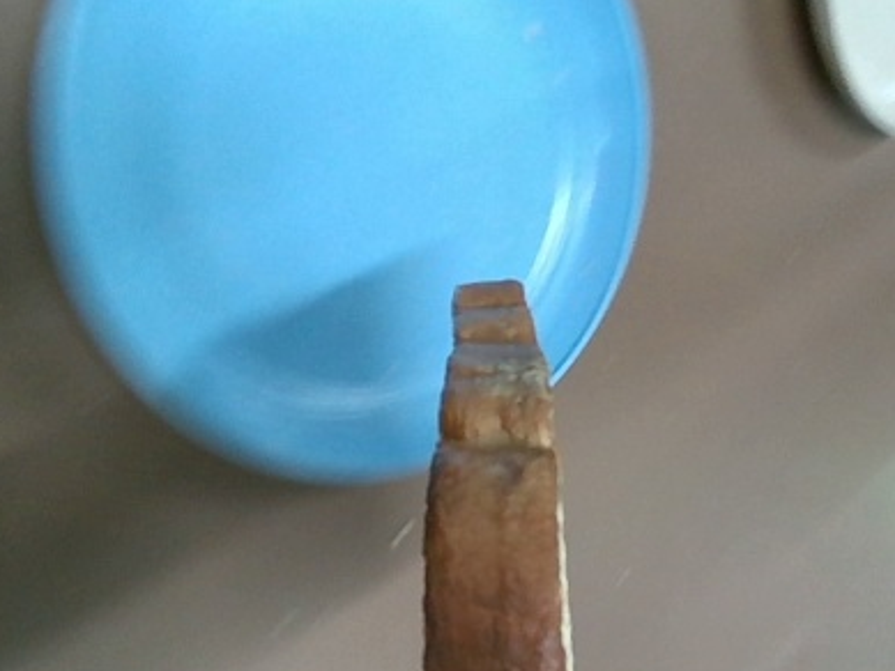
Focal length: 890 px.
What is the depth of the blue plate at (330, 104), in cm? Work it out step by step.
Actual size ~ 19.8 cm
Edges: (37, 183), (645, 183)
Size in pixels = 645 - 37 = 608 px
Depth = focal length * actual size / size in pixels = 890 * 19.8 / 608 = 29.0 cm
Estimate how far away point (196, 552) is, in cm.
29.5
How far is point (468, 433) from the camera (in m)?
0.13
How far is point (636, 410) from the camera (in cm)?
41.8
